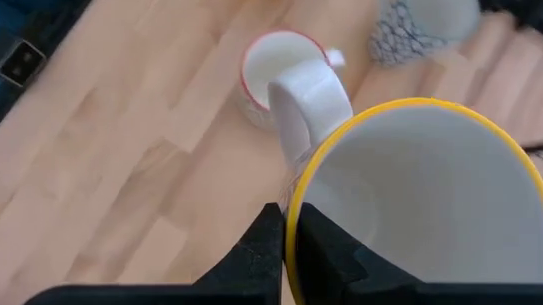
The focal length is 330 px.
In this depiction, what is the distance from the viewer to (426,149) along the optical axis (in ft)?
0.42

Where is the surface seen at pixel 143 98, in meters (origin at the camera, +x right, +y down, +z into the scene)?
(-0.151, -0.063, 0.377)

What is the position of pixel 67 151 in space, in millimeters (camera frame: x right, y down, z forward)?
(-230, -1, 353)

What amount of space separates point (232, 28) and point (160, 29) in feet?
0.29

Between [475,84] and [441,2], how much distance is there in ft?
0.53

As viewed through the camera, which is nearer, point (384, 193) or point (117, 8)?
point (384, 193)

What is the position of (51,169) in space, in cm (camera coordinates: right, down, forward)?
(-24.5, 1.9, 34.7)

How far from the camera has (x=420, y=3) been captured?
1.171 ft

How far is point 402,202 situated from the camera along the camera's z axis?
14.5 centimetres

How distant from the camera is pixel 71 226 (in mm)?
344

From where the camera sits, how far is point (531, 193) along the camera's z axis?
0.11 m

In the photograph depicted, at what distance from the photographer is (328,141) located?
0.328ft

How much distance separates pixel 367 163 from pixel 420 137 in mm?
25

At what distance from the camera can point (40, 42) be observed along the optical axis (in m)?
0.34

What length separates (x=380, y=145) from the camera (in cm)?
13.4

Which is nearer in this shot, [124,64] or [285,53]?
[285,53]

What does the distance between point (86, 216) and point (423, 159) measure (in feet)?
1.15

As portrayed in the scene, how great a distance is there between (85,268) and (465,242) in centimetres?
36.4

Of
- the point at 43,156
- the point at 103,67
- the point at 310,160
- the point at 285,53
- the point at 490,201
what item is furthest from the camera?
the point at 103,67

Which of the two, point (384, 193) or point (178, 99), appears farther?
point (178, 99)

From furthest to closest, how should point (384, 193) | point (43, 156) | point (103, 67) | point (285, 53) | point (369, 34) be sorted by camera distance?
1. point (369, 34)
2. point (103, 67)
3. point (43, 156)
4. point (285, 53)
5. point (384, 193)

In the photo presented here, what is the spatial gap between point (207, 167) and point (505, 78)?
44.2 cm

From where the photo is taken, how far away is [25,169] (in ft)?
1.12
